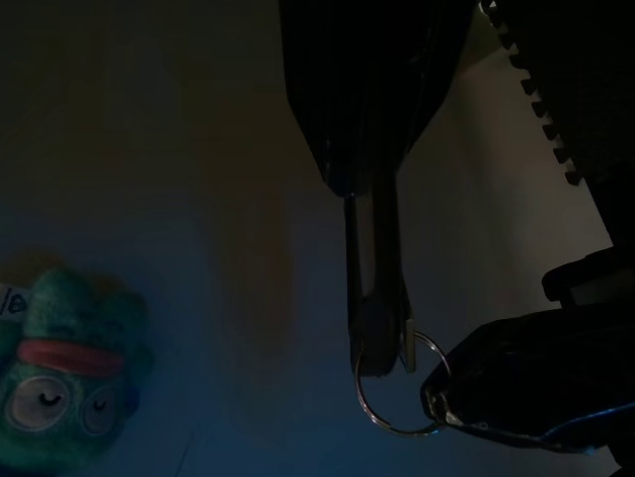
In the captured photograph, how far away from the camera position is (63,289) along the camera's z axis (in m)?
0.20

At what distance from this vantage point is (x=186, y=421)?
0.830ft

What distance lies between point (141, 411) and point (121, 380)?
40mm

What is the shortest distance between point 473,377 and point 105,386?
0.19 metres

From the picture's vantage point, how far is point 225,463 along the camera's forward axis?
0.857ft

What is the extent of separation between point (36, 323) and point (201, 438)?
0.12m

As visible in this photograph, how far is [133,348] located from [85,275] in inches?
2.26

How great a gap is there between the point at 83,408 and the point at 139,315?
54 mm

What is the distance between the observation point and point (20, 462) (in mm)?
176

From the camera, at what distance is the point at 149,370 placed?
9.09 inches

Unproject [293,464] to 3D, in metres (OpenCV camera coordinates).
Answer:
(-0.018, 0.167, 0.296)

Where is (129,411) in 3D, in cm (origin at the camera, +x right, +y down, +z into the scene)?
(-9.9, 9.1, 21.0)

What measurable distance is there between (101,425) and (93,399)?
0.01m

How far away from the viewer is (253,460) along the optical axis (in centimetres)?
27.6

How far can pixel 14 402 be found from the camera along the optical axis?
17.8cm

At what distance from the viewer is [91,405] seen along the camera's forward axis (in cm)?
19.2

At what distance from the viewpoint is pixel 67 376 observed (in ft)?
0.62

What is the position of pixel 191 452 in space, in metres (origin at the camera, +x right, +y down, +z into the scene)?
(-0.078, 0.133, 0.249)
